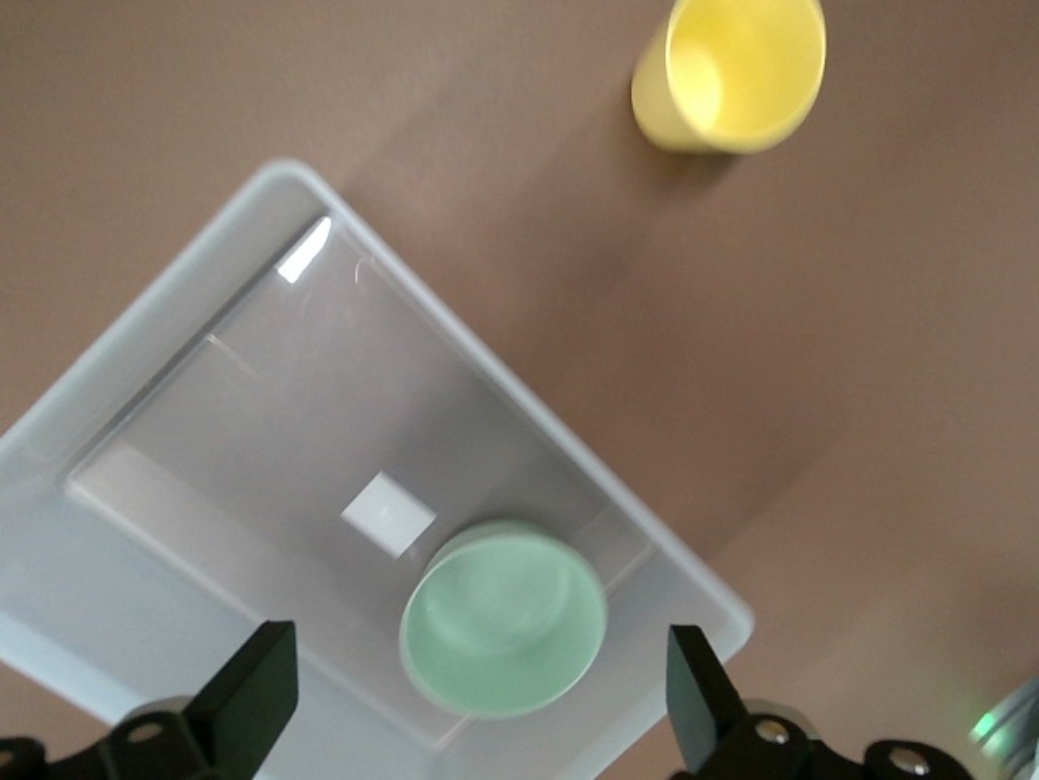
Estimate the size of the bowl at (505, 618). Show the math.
Actual size ~ 12.2 cm
Edge pixels: (451, 712), (555, 539)
Apparent size = sqrt((555 - 451)**2 + (712 - 539)**2) = 202 px
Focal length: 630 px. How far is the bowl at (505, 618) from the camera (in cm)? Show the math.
Depth = focal length * actual size / apparent size = 630 * 12.2 / 202 = 38.0 cm
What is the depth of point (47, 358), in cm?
33.5
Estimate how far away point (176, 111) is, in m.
0.32
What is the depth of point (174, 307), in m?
0.28
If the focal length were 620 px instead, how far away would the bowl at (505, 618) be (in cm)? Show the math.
Depth = focal length * actual size / apparent size = 620 * 12.2 / 202 = 37.4 cm
